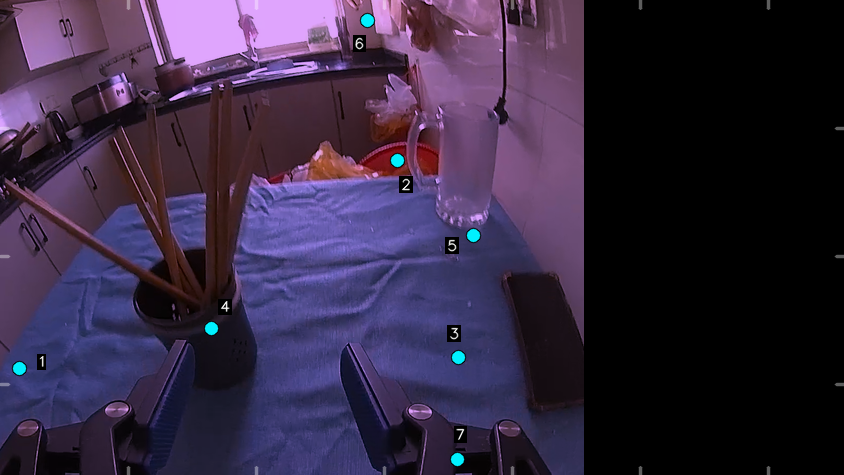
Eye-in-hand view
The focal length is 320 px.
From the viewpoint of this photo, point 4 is 209 millimeters away.
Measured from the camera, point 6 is 1419 millimeters away.
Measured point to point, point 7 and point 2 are 905 millimeters apart.
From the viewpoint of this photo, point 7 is 60 millimeters away.
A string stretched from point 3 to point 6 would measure 1769 millimeters.
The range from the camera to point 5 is 370 millimeters.
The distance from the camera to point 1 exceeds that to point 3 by 38 millimeters.
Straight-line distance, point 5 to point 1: 628 millimeters.
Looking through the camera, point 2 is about 879 millimeters away.
